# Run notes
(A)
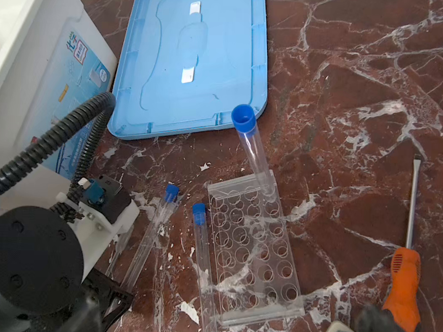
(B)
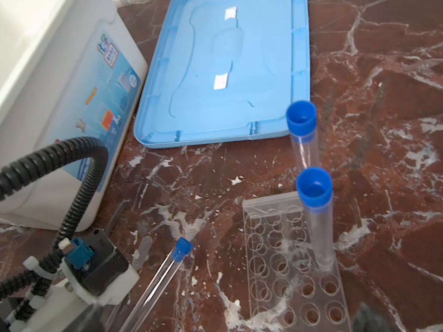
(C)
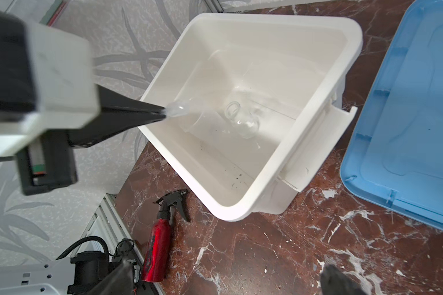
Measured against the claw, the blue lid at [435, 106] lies right.
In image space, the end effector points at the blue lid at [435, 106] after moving up.
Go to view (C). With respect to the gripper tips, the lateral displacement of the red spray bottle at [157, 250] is 5.4 inches left.
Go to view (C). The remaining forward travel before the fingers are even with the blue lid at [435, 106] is 8.3 inches.
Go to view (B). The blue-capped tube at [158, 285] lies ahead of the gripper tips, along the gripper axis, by 6.1 inches.
